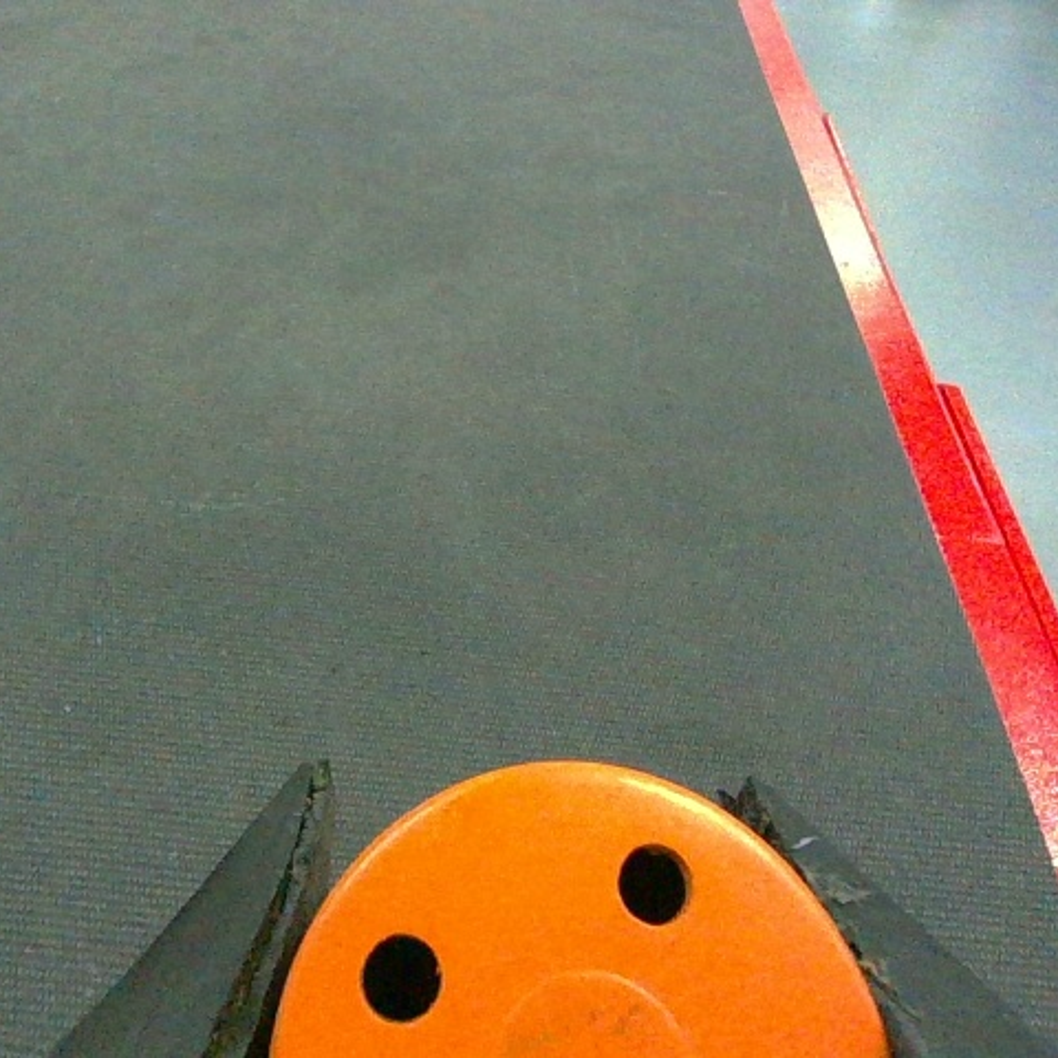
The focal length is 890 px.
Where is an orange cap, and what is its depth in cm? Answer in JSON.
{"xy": [556, 909], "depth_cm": 6.8}
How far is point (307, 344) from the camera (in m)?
0.38
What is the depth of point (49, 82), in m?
0.54
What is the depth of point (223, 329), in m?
0.39
